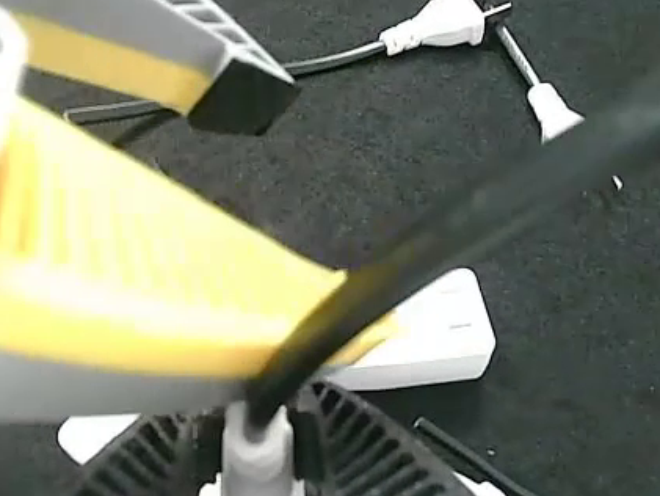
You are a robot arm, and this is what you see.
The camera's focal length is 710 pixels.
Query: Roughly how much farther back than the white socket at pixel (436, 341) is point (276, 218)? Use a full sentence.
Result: The distance from the camera to point (276, 218) exceeds that to the white socket at pixel (436, 341) by 4.0 centimetres.
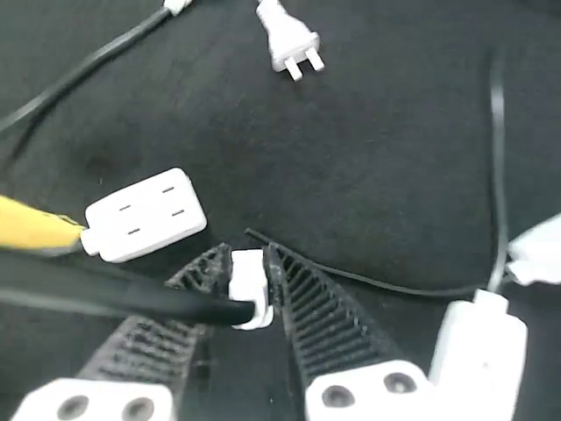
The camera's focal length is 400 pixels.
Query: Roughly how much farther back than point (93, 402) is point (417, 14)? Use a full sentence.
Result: The distance from the camera to point (417, 14) exceeds that to point (93, 402) by 15.3 centimetres.
